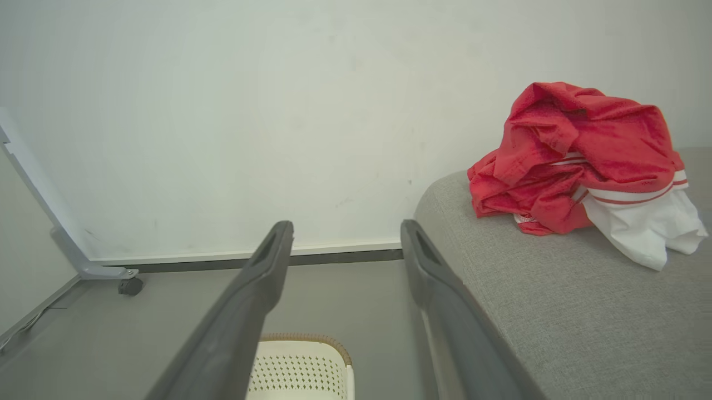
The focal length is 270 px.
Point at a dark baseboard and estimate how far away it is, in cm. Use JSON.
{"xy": [379, 254], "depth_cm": 80.0}
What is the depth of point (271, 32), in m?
0.540
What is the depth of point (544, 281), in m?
0.269
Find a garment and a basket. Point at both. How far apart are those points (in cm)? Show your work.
Garment: pixel (584, 167), depth ≈ 27.9 cm
Basket: pixel (302, 370), depth ≈ 51.2 cm
Gap across the image ≈ 48.8 cm
Depth gap = 51.2 − 27.9 = 23.3 cm
Straight-line distance = √(gap across the image² + depth gap²) = √(48.8² + 23.3²) = 54.1 cm
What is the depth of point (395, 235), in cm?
77.0
